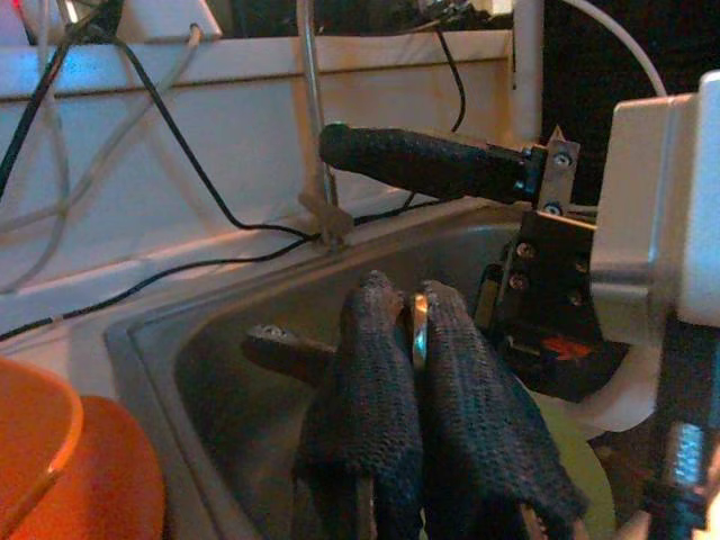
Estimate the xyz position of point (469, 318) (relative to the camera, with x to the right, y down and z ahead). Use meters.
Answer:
(0.018, 0.007, 0.079)

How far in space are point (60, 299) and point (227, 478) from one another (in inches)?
11.87

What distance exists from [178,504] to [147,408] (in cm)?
8.8

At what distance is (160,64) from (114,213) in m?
0.148

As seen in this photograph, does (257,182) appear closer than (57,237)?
No

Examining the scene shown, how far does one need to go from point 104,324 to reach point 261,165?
0.762 feet

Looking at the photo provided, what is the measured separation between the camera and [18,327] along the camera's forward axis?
15.88 inches

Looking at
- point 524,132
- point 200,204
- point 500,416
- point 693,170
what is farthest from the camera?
point 524,132

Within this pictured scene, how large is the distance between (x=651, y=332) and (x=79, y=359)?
1.297 ft

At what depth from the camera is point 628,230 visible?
0.311 ft

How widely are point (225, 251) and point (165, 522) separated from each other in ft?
1.101

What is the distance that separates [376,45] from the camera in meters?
0.537

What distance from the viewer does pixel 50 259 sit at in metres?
0.421

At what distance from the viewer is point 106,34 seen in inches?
15.06

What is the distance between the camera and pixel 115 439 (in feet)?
0.788

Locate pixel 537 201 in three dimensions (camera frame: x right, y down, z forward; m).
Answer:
(0.060, -0.027, 0.160)

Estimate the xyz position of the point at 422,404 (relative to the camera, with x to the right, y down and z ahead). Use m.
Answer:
(0.008, 0.019, 0.067)

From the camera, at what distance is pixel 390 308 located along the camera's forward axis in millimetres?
82

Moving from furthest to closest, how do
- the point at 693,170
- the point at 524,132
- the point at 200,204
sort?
1. the point at 524,132
2. the point at 200,204
3. the point at 693,170

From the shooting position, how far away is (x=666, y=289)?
0.289 feet

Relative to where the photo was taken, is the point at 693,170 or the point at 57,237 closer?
the point at 693,170

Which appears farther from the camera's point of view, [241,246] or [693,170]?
[241,246]

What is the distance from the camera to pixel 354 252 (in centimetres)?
52.6
